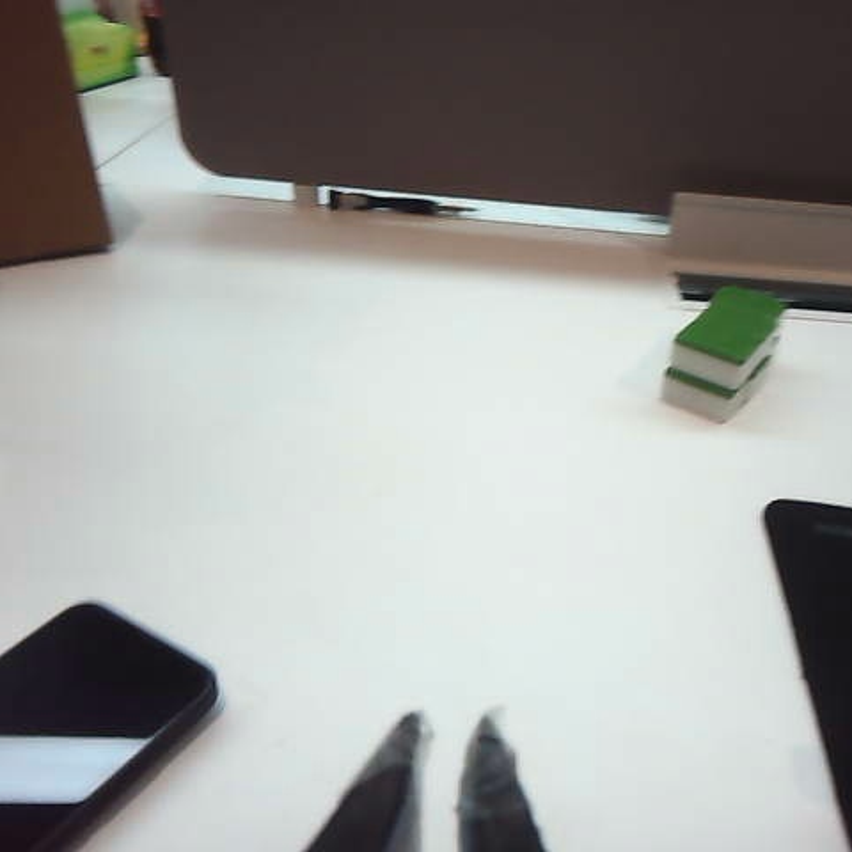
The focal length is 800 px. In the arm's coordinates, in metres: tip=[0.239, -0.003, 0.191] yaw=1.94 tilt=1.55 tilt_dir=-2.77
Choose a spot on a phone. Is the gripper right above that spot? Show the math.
Phone: at (66, 700)
Spot straight below the gripper: below the picture
Error right in the picture ≈ -0.140 m
Error up in the picture ≈ 0.126 m
Picture right, in the arm's axes = (cos(yaw), sin(yaw)) = (cos(1.94), sin(1.94)) = (-0.361, 0.933)
Picture up, in the arm's axes = (-sin(yaw), cos(yaw)) = (-0.933, -0.361)
Move = error right × picture right + error up × picture up = -0.140 × (-0.361, 0.933) + 0.126 × (-0.933, -0.361) = (-0.067, -0.176) m
Target = tip + move = (0.239, -0.003) + (-0.067, -0.176) = (0.172, -0.179) m
Length of the move = √((-0.067)² + (-0.176)²) = 0.188 m
Lined up (within 0.02 m)? 0.188 ≥ 0.02, so no
